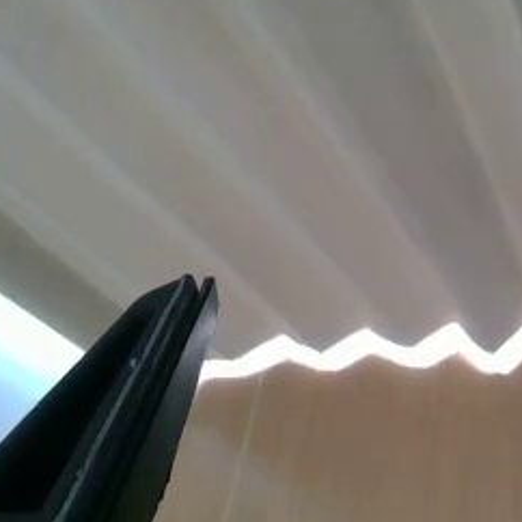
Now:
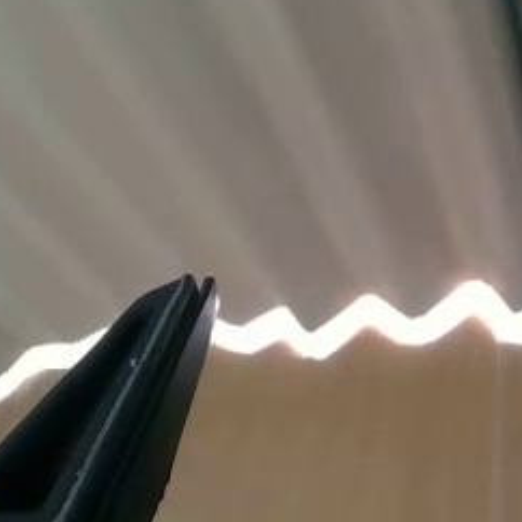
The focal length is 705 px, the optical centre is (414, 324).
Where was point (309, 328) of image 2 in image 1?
[486, 347]
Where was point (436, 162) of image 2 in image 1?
out of view
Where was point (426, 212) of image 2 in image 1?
out of view
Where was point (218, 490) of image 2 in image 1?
[413, 514]
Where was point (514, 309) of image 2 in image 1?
out of view
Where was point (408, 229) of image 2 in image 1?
out of view
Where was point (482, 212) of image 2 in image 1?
out of view
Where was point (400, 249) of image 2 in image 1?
out of view
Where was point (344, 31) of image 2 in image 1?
out of view
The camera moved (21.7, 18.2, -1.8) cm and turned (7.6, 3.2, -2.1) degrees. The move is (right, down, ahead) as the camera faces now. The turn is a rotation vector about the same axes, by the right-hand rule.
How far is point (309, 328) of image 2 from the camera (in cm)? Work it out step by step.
In image 1: (486, 347)
Lens distortion: small
With the camera's turn undone = (486, 347) rotated by (-7.6, -3.2, 2.1) degrees = (444, 443)
Shift in x = 444 - 309 = 135 px
Pixels from centre = 444 - 414 = 30 px
Depth = (focal length * move right - pixels from centre * move ahead) / shift = (705 * 21.7 - 30 * (-1.8)) / 135 = (15298.5 - (-54)) / 135 = 15352.5 / 135 = 113.7 cm
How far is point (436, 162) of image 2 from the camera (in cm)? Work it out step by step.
In image 1: out of view, so can't triangulate
Depth by eye ~ 87.2 cm
